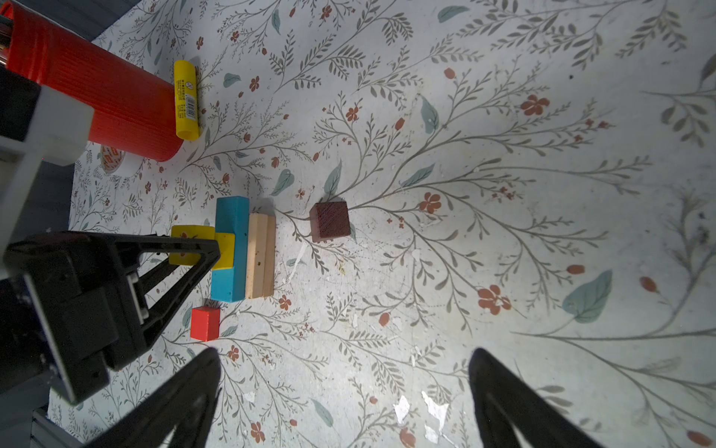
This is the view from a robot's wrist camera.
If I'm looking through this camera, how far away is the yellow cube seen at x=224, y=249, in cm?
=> approximately 21.6 cm
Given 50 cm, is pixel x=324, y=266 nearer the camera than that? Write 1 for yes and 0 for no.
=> 1
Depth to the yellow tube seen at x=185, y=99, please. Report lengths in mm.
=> approximately 324 mm
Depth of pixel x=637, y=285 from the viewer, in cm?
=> approximately 14.1 cm
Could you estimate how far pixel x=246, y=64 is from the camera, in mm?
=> approximately 307 mm
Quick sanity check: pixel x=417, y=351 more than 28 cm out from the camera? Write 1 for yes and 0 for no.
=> 0
